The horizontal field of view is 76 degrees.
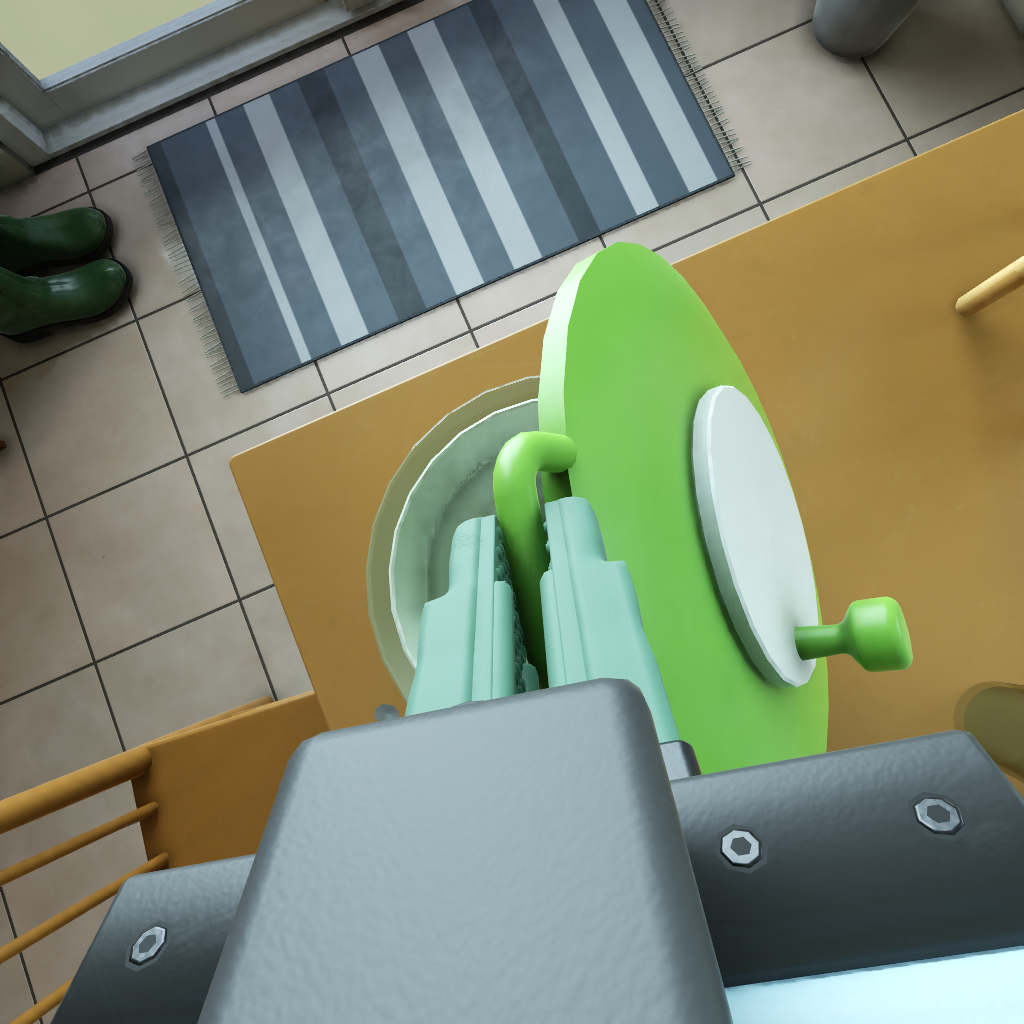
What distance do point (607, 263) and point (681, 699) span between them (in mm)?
144

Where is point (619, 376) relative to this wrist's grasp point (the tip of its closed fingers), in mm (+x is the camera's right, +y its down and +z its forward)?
(27, -51, 39)

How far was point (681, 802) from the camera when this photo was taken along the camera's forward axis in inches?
2.64

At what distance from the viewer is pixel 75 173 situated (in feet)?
4.685

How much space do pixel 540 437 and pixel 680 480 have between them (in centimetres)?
7.3

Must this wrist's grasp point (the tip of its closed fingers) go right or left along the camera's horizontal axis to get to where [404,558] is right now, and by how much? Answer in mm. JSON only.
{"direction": "left", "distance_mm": 74}

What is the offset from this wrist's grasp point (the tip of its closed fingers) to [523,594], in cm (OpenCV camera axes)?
(-0.3, 0.8, -1.3)

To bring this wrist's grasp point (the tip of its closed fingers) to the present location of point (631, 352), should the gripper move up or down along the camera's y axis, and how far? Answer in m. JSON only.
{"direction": "up", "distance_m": 0.061}

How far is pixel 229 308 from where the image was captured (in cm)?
136.6

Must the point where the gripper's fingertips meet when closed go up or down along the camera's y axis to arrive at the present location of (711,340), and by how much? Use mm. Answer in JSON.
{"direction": "up", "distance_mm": 85}

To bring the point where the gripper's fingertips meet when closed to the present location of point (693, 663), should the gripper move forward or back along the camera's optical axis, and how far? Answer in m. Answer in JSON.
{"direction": "forward", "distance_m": 0.029}

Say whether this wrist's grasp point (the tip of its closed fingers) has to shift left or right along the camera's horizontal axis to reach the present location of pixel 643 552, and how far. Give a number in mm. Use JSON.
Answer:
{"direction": "right", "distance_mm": 31}

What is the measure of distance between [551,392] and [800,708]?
17.2cm

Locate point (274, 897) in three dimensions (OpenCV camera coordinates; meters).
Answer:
(-0.016, 0.026, 0.045)

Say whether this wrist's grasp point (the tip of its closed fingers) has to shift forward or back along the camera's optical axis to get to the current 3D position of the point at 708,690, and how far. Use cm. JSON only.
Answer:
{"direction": "forward", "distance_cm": 3.3}

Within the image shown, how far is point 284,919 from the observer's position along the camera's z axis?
43 mm

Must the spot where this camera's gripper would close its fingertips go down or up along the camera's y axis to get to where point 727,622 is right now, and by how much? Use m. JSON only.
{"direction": "down", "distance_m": 0.026}

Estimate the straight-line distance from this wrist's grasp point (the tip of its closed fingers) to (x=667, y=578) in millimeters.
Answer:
49

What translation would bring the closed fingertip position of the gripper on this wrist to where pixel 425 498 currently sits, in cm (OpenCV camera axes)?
(-6.2, -2.0, 27.1)

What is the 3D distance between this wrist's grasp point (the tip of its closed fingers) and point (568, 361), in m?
0.061
